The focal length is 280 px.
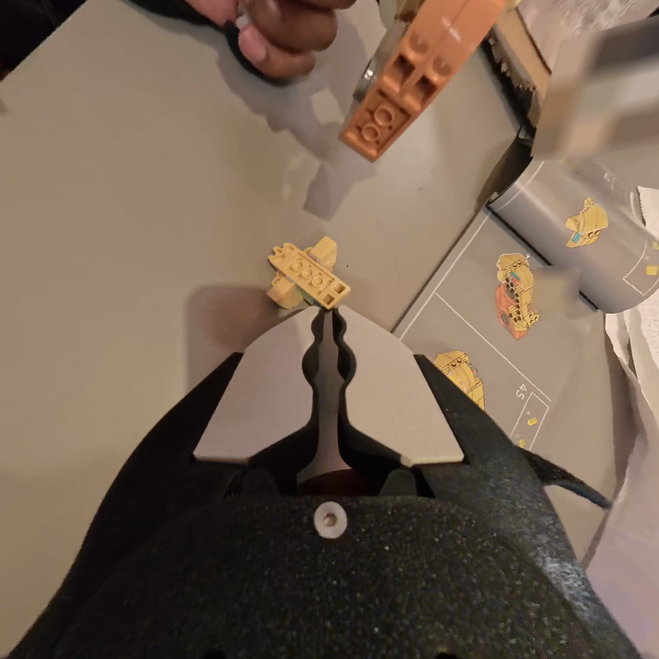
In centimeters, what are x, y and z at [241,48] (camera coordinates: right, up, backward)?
(-4.8, 15.3, -15.1)

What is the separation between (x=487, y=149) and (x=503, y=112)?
46 millimetres

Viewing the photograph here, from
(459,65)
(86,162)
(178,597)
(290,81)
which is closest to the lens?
(178,597)

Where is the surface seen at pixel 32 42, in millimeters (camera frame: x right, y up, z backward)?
(-160, 154, -149)

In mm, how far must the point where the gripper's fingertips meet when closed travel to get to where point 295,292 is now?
22

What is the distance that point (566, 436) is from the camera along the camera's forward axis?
197mm

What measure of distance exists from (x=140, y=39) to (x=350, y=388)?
234mm

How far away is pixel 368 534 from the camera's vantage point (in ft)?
0.157

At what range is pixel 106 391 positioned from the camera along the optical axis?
0.130 m

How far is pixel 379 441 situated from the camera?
0.222 ft

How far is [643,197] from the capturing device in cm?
26.7

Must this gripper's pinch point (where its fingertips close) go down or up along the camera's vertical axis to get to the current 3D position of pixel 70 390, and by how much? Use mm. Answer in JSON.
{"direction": "down", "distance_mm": 37}

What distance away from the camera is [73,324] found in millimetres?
131

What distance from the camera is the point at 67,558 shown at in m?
0.116

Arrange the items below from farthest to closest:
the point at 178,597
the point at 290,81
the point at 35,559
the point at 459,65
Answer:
1. the point at 290,81
2. the point at 35,559
3. the point at 459,65
4. the point at 178,597

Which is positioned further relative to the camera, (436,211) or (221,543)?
(436,211)

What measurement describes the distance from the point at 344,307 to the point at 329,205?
3.48 inches

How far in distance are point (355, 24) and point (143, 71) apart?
0.517 ft

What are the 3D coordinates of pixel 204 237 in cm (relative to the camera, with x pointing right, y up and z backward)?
(-7.0, 5.1, -15.4)

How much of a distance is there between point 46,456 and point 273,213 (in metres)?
0.161

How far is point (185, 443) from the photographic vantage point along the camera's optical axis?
66mm

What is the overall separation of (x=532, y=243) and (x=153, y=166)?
0.252 meters

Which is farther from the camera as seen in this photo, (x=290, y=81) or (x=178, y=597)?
(x=290, y=81)

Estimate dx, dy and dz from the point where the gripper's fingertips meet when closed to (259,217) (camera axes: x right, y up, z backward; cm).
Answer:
(-4.1, 5.7, -2.0)

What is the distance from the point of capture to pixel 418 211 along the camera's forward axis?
0.643ft

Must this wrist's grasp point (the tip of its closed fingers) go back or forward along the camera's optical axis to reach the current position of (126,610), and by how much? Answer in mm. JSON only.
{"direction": "back", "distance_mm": 104}

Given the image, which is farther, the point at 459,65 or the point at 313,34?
the point at 313,34
